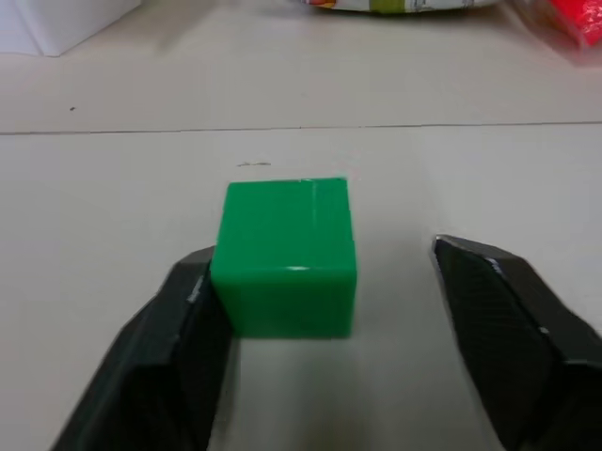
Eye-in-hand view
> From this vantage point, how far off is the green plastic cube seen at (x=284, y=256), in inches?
about 2.9in
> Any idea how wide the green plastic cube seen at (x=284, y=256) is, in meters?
about 0.029m
